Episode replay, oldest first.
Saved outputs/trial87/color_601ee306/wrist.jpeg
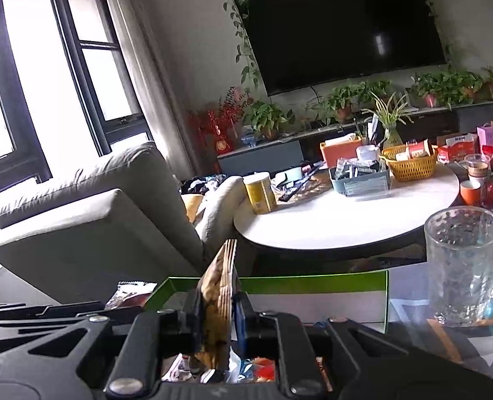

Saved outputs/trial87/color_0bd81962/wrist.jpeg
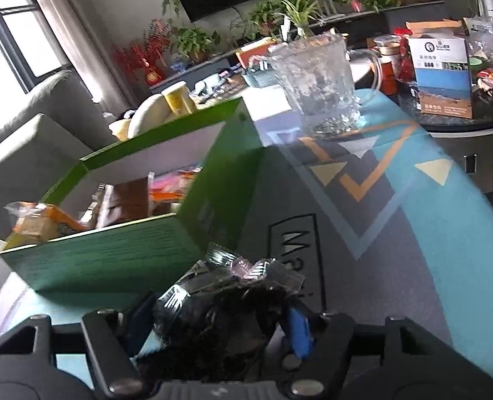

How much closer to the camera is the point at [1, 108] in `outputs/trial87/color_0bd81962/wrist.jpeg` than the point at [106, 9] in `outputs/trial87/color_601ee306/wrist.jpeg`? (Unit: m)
0.72 m
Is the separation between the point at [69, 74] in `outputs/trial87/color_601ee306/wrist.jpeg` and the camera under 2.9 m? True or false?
true
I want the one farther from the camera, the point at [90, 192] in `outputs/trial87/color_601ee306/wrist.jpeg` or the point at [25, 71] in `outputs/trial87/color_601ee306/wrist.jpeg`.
the point at [25, 71] in `outputs/trial87/color_601ee306/wrist.jpeg`
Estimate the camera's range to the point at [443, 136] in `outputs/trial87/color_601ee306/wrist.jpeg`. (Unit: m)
2.04 m
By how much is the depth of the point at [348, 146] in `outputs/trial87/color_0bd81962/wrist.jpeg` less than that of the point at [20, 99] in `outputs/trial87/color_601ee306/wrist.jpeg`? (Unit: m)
0.94 m
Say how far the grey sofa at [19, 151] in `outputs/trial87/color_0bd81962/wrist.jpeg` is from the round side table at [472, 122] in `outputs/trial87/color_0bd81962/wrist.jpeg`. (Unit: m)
1.02 m
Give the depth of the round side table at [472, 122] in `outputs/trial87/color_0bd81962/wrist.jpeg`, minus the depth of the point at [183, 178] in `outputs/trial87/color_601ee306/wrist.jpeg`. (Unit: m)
-1.84 m
